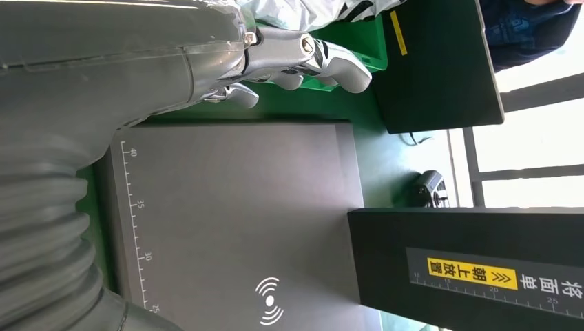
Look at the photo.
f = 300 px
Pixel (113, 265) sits 25 cm from the camera.
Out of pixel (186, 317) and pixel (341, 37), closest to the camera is pixel (186, 317).
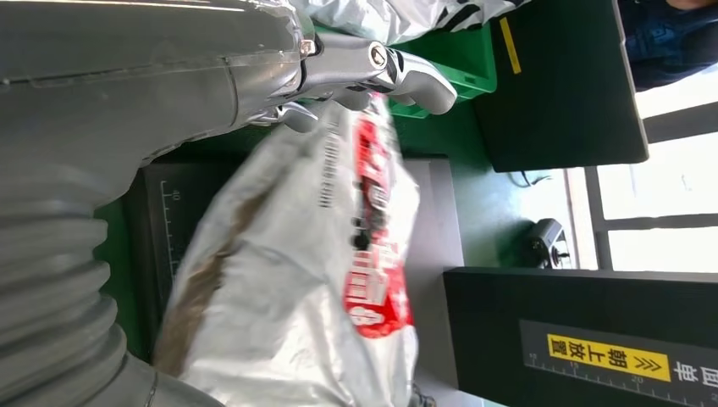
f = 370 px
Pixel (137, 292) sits 25 cm from the camera.
